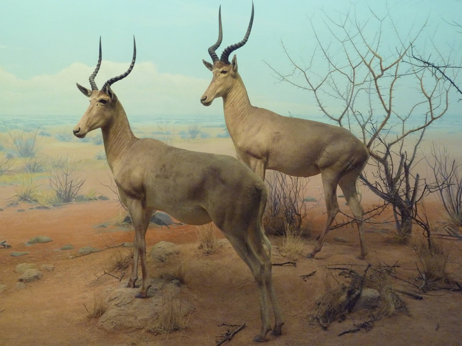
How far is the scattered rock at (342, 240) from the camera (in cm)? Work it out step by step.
Opposite edges: (333, 238), (348, 241)
True size ≈ 14.0 cm
Size in pixels = sqrt((348 - 333)^2 + (241 - 238)^2) = 15 px
Focal length ≈ 530 px
Distance = focal length * true size / size in pixels = 530 * 14.0 / 15 = 494.7 cm
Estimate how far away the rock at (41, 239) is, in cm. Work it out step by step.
Opposite edges: (27, 242), (52, 239)
True size ≈ 22.8 cm
Size in pixels = sqrt((52 - 27)^2 + (242 - 239)^2) = 25 px
Distance = focal length * true size / size in pixels = 530 * 22.8 / 25 = 483.4 cm
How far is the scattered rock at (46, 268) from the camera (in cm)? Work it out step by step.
Opposite edges: (39, 267), (54, 267)
True size ≈ 11.3 cm
Size in pixels = 54 - 39 = 15 px
Distance = focal length * true size / size in pixels = 530 * 11.3 / 15 = 399.3 cm
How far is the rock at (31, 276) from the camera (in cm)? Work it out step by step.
Opposite edges: (18, 278), (41, 272)
True size ≈ 18.1 cm
Size in pixels = sqrt((41 - 18)^2 + (278 - 272)^2) = 24 px
Distance = focal length * true size / size in pixels = 530 * 18.1 / 24 = 399.7 cm
